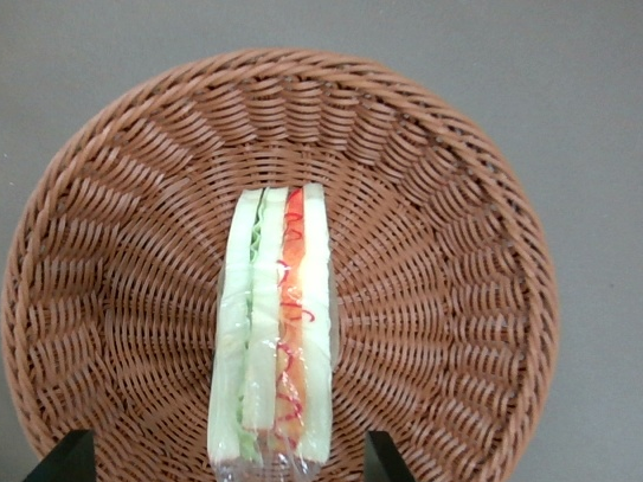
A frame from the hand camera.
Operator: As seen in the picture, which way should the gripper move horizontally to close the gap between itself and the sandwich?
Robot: right
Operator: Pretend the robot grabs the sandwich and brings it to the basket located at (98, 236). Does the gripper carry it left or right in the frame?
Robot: left
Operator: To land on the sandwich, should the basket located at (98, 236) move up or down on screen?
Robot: down
